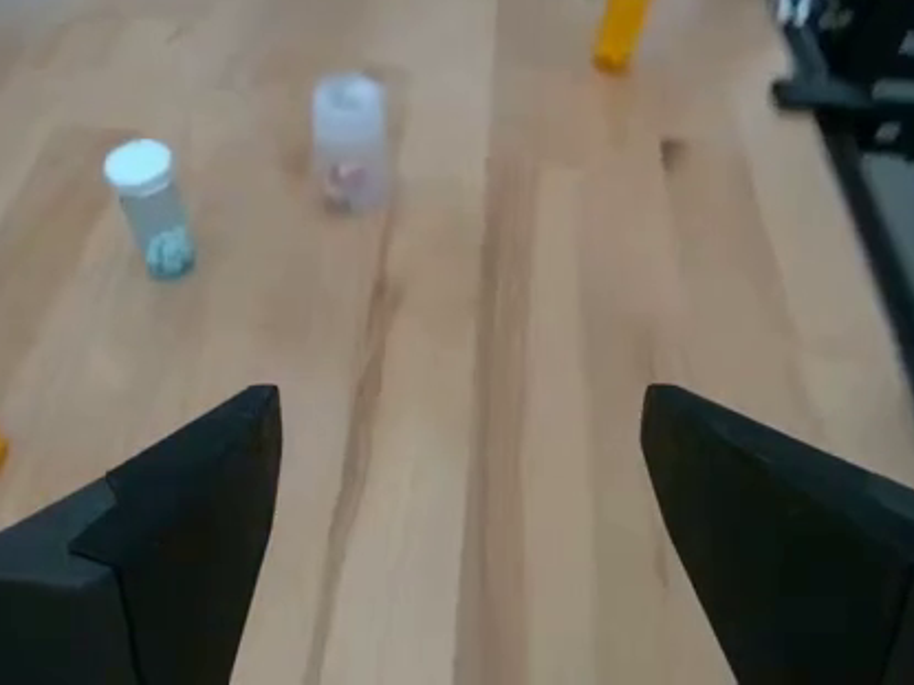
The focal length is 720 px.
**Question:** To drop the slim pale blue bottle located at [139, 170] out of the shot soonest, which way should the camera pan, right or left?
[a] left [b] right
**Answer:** [b]

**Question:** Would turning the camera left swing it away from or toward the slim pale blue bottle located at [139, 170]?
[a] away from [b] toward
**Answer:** [b]

